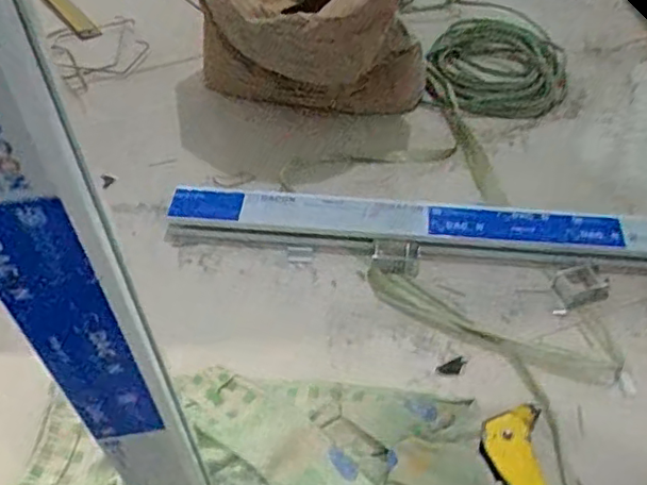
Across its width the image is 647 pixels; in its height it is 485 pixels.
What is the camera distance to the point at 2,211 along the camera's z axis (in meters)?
0.281

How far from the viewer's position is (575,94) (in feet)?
3.365

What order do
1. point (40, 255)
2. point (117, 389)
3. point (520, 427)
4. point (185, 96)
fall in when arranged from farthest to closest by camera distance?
point (185, 96)
point (520, 427)
point (117, 389)
point (40, 255)

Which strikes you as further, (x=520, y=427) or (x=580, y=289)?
(x=580, y=289)

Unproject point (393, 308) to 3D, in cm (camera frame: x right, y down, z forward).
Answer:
(8.3, 7.9, 77.9)

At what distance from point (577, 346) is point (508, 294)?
0.095 m

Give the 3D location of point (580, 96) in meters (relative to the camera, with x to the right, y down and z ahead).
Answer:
(0.403, -0.230, 1.029)

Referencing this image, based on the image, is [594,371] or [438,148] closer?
[594,371]

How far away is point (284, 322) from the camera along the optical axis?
782mm

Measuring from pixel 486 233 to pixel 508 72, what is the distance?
0.370 meters

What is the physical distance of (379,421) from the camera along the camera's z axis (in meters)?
0.666

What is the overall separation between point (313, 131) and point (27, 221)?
873mm

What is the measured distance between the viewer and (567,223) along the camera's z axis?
80.5cm

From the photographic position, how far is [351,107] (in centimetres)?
107.3

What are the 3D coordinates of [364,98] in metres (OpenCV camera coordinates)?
(0.066, -0.231, 1.050)

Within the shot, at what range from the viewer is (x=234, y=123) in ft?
3.821

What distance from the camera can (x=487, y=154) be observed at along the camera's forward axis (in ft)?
3.139

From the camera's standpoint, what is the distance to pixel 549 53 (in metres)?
1.069

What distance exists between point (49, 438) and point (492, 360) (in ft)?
1.555

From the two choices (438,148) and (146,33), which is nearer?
(438,148)

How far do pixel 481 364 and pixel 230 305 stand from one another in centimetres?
30.5

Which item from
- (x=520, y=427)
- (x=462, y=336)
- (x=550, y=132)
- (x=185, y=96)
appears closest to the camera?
(x=520, y=427)

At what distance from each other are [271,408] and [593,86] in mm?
718
